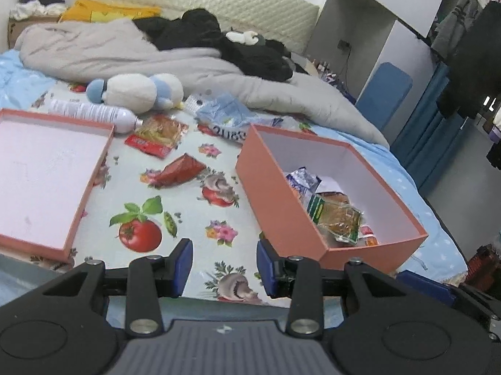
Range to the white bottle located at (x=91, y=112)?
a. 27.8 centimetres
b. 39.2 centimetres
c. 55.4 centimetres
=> c
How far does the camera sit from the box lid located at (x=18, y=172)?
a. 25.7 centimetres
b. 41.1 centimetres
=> b
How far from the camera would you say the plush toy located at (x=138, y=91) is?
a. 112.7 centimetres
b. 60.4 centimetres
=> b
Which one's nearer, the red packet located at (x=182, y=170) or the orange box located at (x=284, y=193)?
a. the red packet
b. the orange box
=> b
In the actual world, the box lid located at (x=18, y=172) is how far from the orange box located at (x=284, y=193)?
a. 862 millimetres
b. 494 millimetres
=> b
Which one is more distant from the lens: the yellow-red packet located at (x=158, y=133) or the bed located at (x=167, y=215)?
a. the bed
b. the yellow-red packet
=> b
